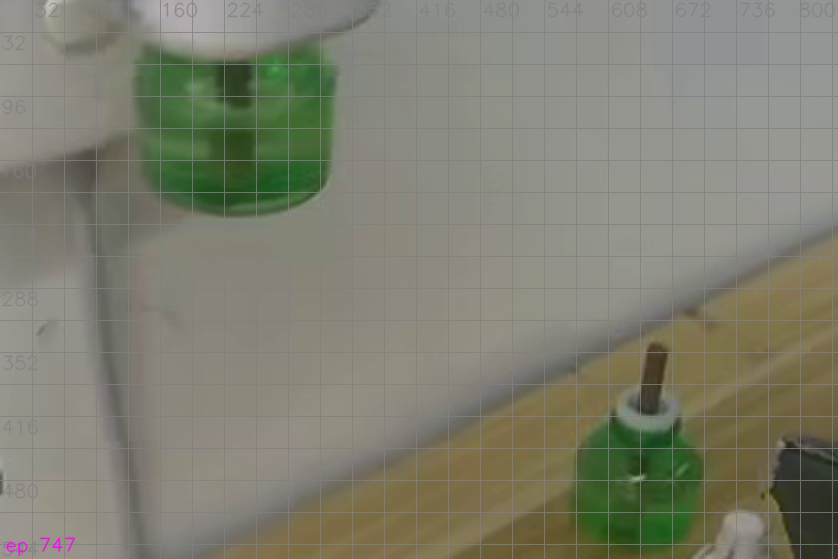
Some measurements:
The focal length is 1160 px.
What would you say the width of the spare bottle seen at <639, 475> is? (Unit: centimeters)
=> 4.1
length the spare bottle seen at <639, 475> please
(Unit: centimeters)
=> 5.9
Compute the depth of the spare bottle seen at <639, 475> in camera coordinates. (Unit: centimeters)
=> 40.9
